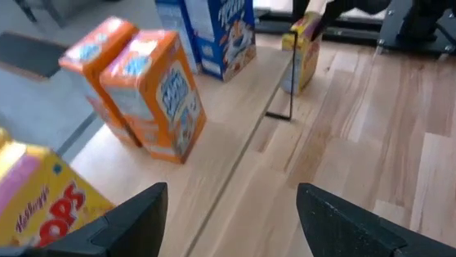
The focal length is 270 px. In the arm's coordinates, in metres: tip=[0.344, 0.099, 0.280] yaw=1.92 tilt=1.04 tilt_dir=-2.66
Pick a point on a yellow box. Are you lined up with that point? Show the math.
Yellow box: pixel (31, 201)
Going straight down, the gripper lands: below the picture
Offset right in the picture ≈ -0.147 m
Offset up in the picture ≈ 0.031 m
Picture right, in the arm's axes = (cos(yaw), sin(yaw)) = (cos(1.92), sin(1.92)) = (-0.342, 0.940)
Picture up, in the arm's axes = (-sin(yaw), cos(yaw)) = (-0.940, -0.342)
Move = offset right * picture right + offset up * picture up = -0.147 * (-0.342, 0.940) + 0.031 * (-0.940, -0.342) = (0.021, -0.149) m
New position = tip + move = (0.344, 0.099) + (0.021, -0.149) = (0.365, -0.050) m
Length of the move = sqrt(0.021^2 + (-0.149)^2) = 0.150 m
Lined up (within 0.02 m)? 0.150 >= 0.02, so no
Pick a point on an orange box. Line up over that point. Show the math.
Orange box: pixel (85, 60)
Going straight down, the gripper lands: below the picture
Offset right in the picture ≈ -0.128 m
Offset up in the picture ≈ 0.154 m
Picture right, in the arm's axes = (cos(yaw), sin(yaw)) = (cos(1.92), sin(1.92)) = (-0.342, 0.940)
Picture up, in the arm's axes = (-sin(yaw), cos(yaw)) = (-0.940, -0.342)
Move = offset right * picture right + offset up * picture up = -0.128 * (-0.342, 0.940) + 0.154 * (-0.940, -0.342) = (-0.101, -0.173) m
New position = tip + move = (0.344, 0.099) + (-0.101, -0.173) = (0.243, -0.074) m
Length of the move = sqrt((-0.101)^2 + (-0.173)^2) = 0.200 m
Lined up before the move (within 0.02 m)? 0.200 >= 0.02, so no
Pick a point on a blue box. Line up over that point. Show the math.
Blue box: pixel (172, 12)
Going straight down, the gripper lands: below the picture
Offset right in the picture ≈ -0.066 m
Offset up in the picture ≈ 0.269 m
Picture right, in the arm's axes = (cos(yaw), sin(yaw)) = (cos(1.92), sin(1.92)) = (-0.342, 0.940)
Picture up, in the arm's axes = (-sin(yaw), cos(yaw)) = (-0.940, -0.342)
Move = offset right * picture right + offset up * picture up = -0.066 * (-0.342, 0.940) + 0.269 * (-0.940, -0.342) = (-0.230, -0.154) m
New position = tip + move = (0.344, 0.099) + (-0.230, -0.154) = (0.114, -0.055) m
Length of the move = sqrt((-0.230)^2 + (-0.154)^2) = 0.277 m
Lined up before the move (within 0.02 m)? 0.277 >= 0.02, so no
